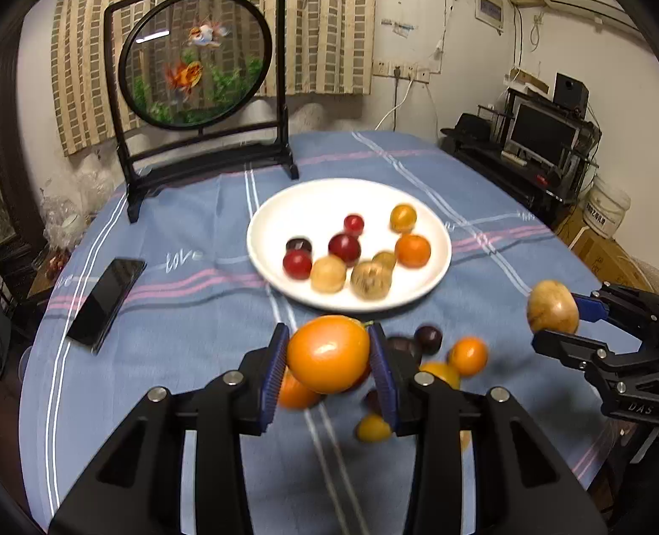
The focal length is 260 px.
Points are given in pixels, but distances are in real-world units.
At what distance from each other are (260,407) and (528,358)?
0.286 m

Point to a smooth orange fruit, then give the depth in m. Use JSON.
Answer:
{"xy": [327, 354], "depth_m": 0.100}

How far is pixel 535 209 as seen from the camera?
2.701 ft

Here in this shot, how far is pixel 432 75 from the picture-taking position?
3.358 ft

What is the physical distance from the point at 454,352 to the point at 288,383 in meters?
0.147

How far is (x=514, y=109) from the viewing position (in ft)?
3.473

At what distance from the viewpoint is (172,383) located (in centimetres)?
19.3

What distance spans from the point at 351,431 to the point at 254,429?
14.9 centimetres

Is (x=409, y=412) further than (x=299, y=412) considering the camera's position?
No

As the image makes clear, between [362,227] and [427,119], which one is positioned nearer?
[362,227]

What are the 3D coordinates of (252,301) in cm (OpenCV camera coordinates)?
(-7.9, 3.5, 25.7)

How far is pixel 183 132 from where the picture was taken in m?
0.897

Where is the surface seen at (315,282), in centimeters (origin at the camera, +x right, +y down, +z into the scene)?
(-1.4, 1.5, 26.2)

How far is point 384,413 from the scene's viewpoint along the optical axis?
7.9 centimetres

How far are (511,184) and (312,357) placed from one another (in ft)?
4.053

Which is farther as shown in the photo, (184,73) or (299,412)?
(184,73)

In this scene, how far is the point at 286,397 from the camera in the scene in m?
0.172

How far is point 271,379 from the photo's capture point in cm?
8.3
